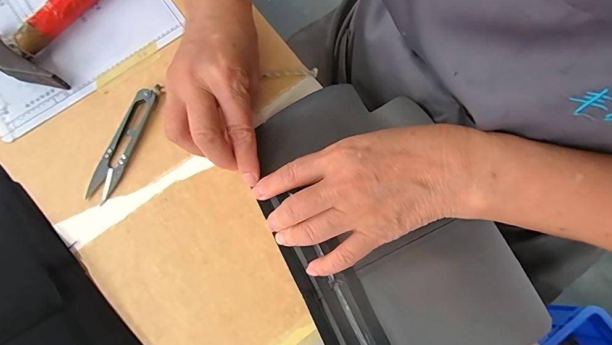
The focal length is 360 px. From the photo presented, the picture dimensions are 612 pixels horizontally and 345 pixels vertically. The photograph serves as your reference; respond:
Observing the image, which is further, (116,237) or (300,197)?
(116,237)

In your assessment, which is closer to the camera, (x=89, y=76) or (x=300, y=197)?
(x=300, y=197)

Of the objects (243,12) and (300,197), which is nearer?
(300,197)

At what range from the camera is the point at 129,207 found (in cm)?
30.2

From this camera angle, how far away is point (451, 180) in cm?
22.8

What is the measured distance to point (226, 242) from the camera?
0.294 metres

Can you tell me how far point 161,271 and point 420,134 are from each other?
22.3 cm

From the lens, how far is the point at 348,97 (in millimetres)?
305

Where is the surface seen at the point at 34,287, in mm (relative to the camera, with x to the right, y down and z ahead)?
(-204, 86, 269)

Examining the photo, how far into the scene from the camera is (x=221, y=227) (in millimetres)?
298

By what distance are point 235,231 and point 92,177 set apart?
5.12 inches

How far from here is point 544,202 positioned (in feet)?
0.703

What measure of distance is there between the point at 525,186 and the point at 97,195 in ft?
1.047

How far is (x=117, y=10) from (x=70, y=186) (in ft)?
0.565

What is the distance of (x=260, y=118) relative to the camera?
0.323m

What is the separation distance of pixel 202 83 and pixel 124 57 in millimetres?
130

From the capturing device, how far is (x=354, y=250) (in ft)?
0.806

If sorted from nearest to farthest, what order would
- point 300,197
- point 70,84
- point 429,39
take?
point 429,39 < point 300,197 < point 70,84

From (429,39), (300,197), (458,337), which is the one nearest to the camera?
(429,39)

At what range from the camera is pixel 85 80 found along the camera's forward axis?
334 millimetres

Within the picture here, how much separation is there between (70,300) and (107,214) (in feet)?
0.229

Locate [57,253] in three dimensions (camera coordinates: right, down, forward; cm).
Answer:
(-19.8, 6.5, 28.8)

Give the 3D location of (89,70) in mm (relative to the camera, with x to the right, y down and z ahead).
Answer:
(-197, -92, 335)
